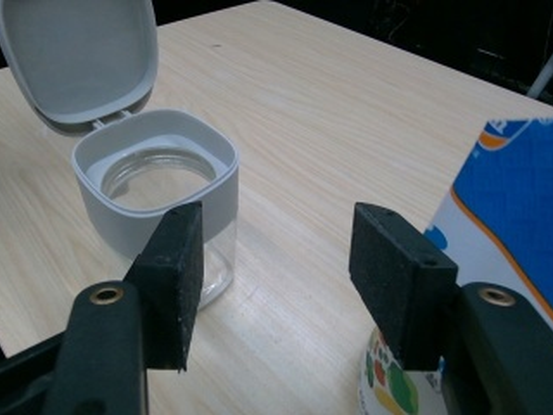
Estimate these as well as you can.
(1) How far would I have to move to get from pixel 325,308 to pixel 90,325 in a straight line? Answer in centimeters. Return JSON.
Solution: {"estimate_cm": 20.9}
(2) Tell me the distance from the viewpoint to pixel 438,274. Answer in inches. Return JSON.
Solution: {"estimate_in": 2.8}
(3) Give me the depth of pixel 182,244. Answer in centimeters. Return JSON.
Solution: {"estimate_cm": 7.9}
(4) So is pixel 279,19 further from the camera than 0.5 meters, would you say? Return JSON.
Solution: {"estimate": true}
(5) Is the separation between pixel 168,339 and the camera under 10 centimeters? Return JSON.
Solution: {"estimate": true}
